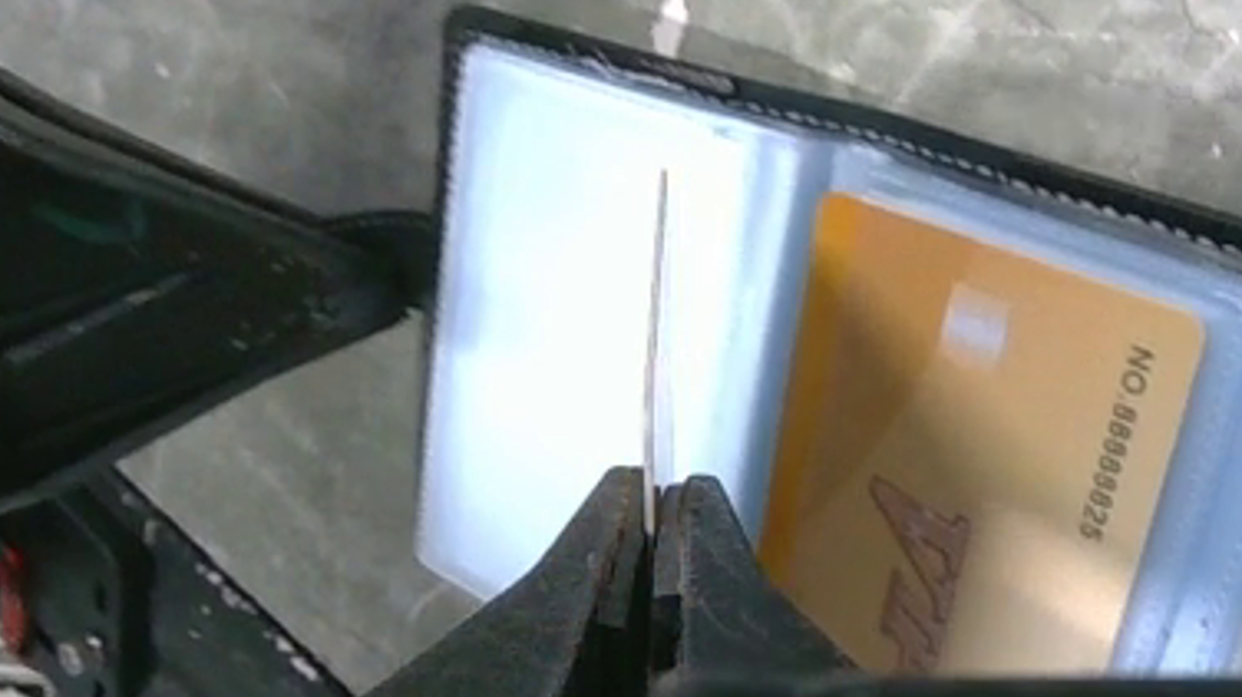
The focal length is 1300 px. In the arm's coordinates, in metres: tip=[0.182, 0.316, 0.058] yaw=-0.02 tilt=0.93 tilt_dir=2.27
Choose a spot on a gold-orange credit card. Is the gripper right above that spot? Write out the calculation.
Gold-orange credit card: pixel (979, 424)
Where the gripper would land: (862, 422)
Offset right in the picture ≈ 0.018 m
Offset up in the picture ≈ 0.003 m
Picture right, in the arm's axes = (cos(yaw), sin(yaw)) = (cos(-0.02), sin(-0.02)) = (1.000, -0.020)
Picture up, in the arm's axes = (-sin(yaw), cos(yaw)) = (0.020, 1.000)
Move = offset right × picture right + offset up × picture up = 0.018 × (1.000, -0.020) + 0.003 × (0.020, 1.000) = (0.018, 0.003) m
Target = tip + move = (0.182, 0.316) + (0.018, 0.003) = (0.200, 0.319) m
Distance to move = √(0.018² + 0.003²) = 0.018 m
Lined up (within 0.02 m)? 0.018 < 0.02, so yes
